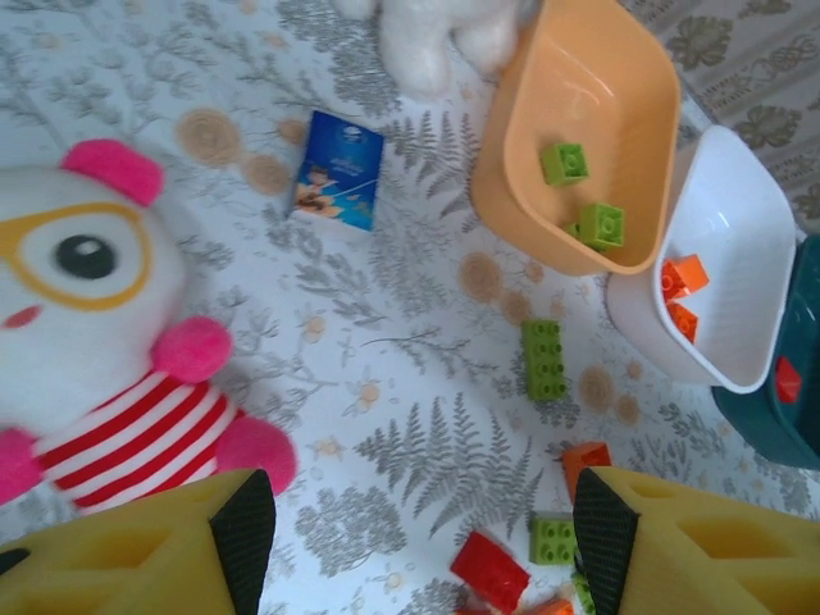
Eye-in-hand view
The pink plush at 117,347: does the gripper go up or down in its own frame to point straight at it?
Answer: Shift down.
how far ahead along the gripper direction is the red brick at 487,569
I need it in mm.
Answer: Approximately 155 millimeters.
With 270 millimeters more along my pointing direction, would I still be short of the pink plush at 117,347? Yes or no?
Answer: No.
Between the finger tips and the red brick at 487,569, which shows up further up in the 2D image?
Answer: The finger tips are further up in the 2D image.
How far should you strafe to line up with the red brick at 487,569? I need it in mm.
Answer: From here, 47 millimeters to the right.
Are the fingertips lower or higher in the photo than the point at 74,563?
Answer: The fingertips are higher in the photo.
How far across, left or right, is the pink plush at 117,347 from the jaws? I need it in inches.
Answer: Best guess: 4.9 inches to the left.
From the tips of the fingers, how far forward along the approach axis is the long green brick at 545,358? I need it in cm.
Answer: Close to 27.2 centimeters.
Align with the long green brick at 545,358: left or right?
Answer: Right, as far as I can tell.
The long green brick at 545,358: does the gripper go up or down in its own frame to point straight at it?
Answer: You'd move down.
